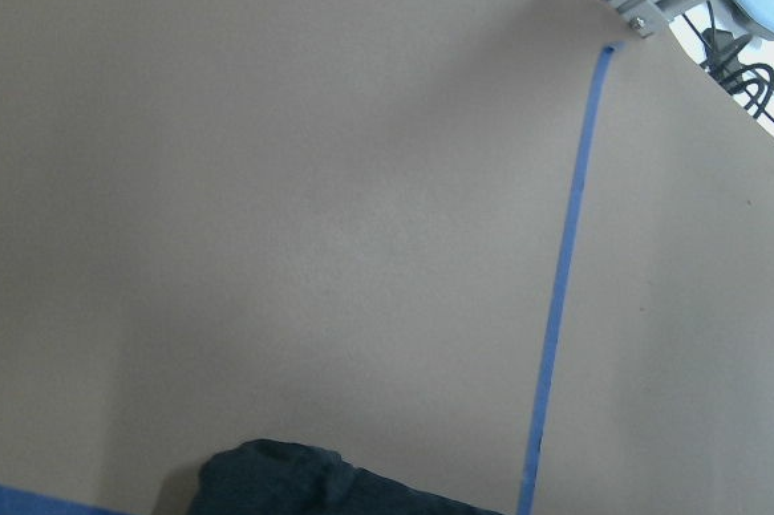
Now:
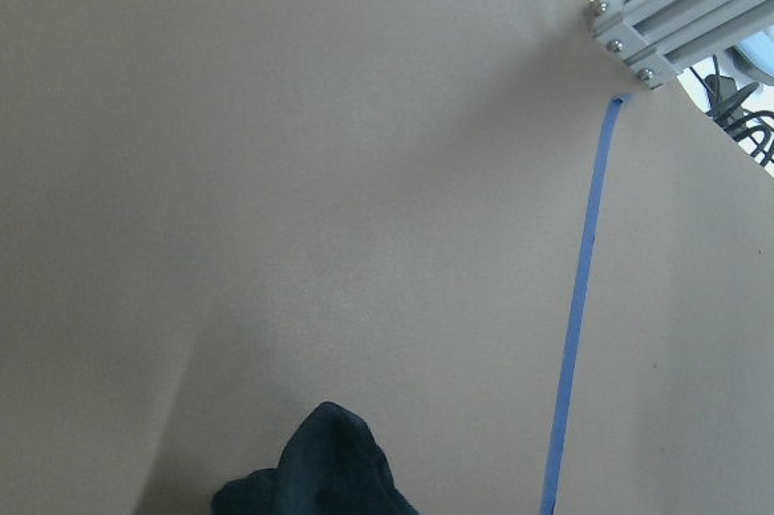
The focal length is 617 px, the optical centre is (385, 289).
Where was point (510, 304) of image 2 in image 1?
[500, 246]
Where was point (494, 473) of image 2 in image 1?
[484, 404]
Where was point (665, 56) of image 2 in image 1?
[656, 4]
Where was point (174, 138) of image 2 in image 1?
[174, 79]
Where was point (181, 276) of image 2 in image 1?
[183, 212]
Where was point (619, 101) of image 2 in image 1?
[610, 49]
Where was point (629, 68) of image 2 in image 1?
[621, 16]
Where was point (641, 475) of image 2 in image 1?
[626, 411]
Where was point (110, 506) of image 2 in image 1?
[123, 422]
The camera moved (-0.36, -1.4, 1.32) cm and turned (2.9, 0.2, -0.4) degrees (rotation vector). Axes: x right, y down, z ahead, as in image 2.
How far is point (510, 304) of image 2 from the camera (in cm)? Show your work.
Same point in image 1: (500, 246)
Lens distortion: small
With the camera's turn undone = (500, 246) rotated by (-2.9, -0.2, 0.4) degrees = (498, 278)
Shift in y = 278 − 304 = -26 px
Pixels from centre = 278 − 289 = -11 px
Depth = (focal length × move down − pixels from centre × move ahead) ÷ shift = (617 × (-1.4) − (-11) × 1.32) ÷ (-26) = (-863.8 − (-14.52)) ÷ (-26) = -849.28 ÷ (-26) = 32.7 cm
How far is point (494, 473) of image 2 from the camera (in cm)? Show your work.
Same point in image 1: (484, 404)
Lens distortion: small
With the camera's turn undone = (484, 404) rotated by (-2.9, -0.2, 0.4) degrees = (482, 437)
Shift in y = 437 − 473 = -36 px
Pixels from centre = 437 − 289 = 148 px
Depth = (focal length × move down − pixels from centre × move ahead) ÷ shift = (617 × (-1.4) − 148 × 1.32) ÷ (-36) = (-863.8 − 195.36) ÷ (-36) = -1059.16 ÷ (-36) = 29.4 cm
